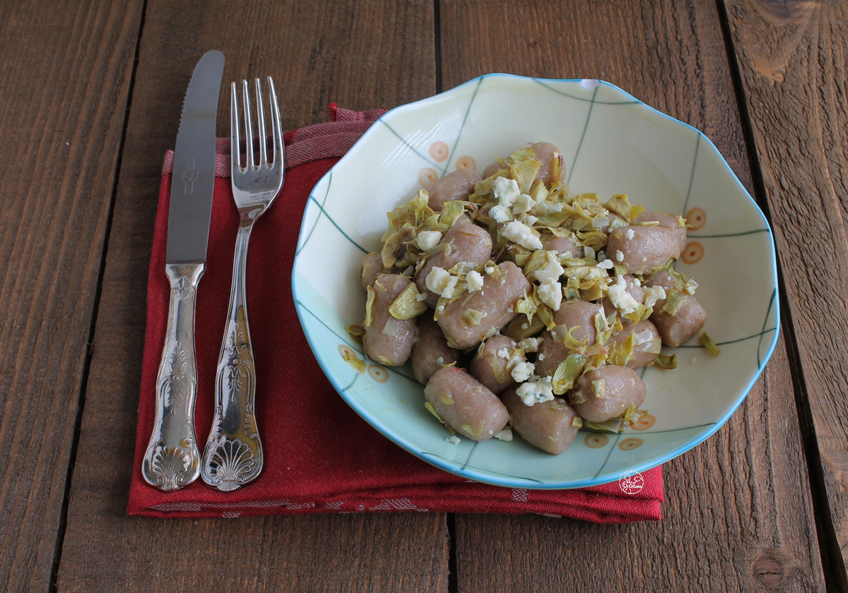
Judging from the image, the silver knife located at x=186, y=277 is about 22.0 cm long.
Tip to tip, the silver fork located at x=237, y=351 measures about 19.2 cm.
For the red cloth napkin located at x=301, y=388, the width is 26.5 cm.
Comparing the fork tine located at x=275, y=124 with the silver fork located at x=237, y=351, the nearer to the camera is the silver fork.
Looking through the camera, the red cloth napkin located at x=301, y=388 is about 35.5 cm away.
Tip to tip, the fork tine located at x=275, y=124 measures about 4.9 cm.
